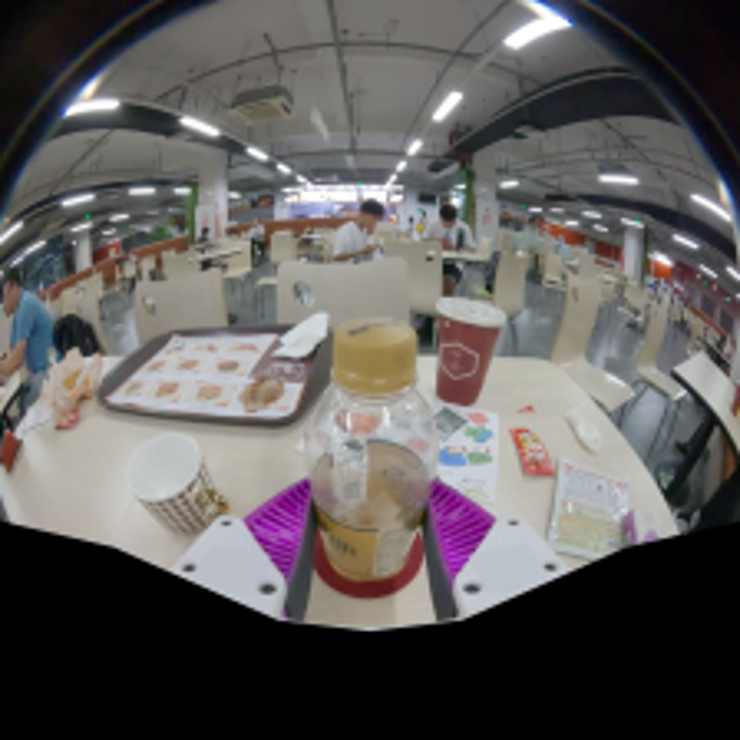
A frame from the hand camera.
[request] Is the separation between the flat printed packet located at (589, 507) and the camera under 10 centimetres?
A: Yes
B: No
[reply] B: No
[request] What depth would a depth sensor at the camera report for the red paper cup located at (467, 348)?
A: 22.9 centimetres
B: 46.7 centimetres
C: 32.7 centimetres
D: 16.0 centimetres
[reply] C: 32.7 centimetres
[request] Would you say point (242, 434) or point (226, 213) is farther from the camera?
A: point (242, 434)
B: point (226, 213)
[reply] B: point (226, 213)
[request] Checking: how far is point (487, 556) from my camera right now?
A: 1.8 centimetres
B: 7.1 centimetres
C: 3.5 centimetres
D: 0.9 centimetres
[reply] B: 7.1 centimetres
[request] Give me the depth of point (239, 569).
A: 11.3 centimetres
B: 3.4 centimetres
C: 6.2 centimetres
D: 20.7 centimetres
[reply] C: 6.2 centimetres
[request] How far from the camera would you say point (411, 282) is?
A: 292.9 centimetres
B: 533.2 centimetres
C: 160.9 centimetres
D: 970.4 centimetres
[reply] C: 160.9 centimetres
